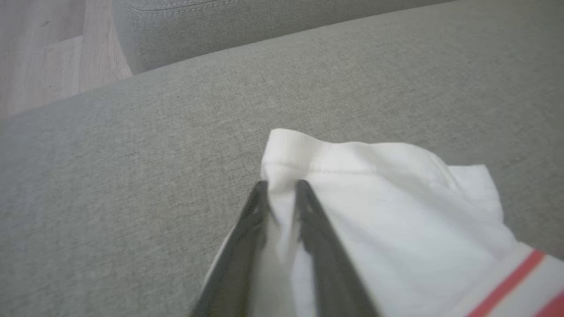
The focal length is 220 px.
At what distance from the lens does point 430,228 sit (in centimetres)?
8.2

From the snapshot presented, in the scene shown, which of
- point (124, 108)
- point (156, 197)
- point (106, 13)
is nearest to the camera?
point (156, 197)

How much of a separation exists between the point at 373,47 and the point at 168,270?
17.9 cm

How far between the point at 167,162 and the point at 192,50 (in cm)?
21.4

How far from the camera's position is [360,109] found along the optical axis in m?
0.12

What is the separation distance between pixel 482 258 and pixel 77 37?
111.3 cm

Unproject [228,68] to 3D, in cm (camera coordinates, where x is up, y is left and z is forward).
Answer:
(6.8, 3.6, 14.5)

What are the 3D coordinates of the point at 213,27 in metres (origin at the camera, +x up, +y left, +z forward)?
(0.170, 0.082, 0.254)

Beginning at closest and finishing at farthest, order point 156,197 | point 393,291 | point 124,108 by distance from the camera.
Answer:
point 393,291
point 156,197
point 124,108

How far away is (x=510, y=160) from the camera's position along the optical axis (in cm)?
10.4

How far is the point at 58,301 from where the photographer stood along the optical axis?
0.278ft

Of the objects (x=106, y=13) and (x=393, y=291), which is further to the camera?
(x=106, y=13)

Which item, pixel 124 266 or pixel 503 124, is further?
pixel 503 124

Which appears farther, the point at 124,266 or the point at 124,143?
the point at 124,143

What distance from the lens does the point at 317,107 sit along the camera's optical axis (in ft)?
0.41

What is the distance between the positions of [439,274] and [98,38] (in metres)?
1.04

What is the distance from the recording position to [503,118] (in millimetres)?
116

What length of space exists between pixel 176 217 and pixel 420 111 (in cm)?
14.0

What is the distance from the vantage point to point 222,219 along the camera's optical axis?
0.10m

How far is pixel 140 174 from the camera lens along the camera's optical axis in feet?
0.36

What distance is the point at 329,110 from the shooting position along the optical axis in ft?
0.40

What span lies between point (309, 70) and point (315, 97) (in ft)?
0.08

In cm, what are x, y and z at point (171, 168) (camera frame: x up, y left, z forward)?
(0.0, 5.7, 11.0)
